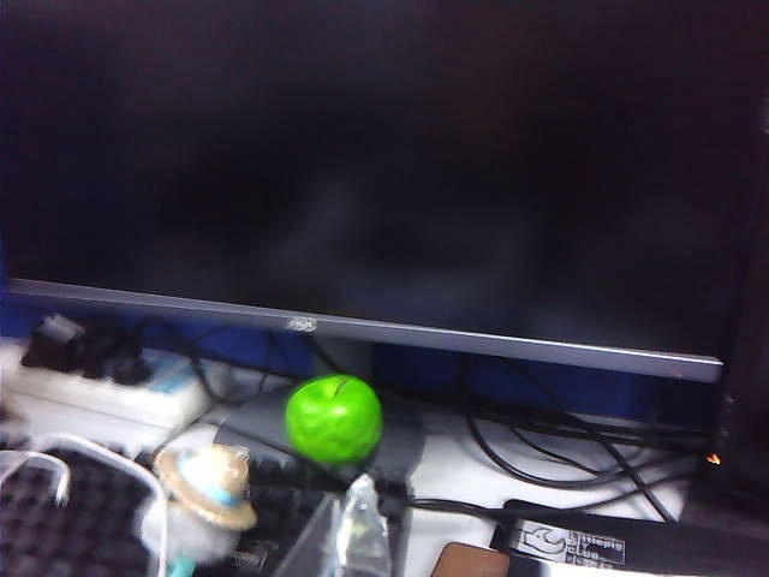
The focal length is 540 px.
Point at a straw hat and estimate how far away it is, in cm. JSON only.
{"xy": [207, 480], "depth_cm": 32.9}
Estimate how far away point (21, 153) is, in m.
0.480
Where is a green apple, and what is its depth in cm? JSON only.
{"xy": [334, 409], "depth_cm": 43.3}
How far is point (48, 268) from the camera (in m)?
0.508
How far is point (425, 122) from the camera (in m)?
0.377
